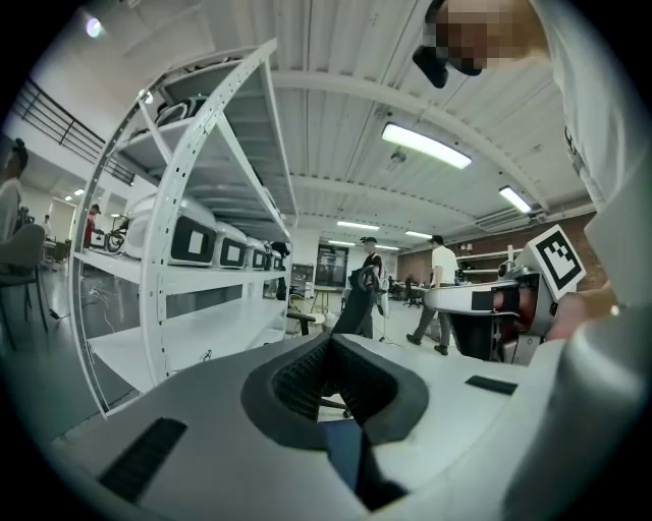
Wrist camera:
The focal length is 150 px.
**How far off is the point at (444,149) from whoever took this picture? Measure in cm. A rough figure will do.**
125 centimetres

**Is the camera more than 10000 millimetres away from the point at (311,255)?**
no

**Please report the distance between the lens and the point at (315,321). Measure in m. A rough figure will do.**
1.21 metres

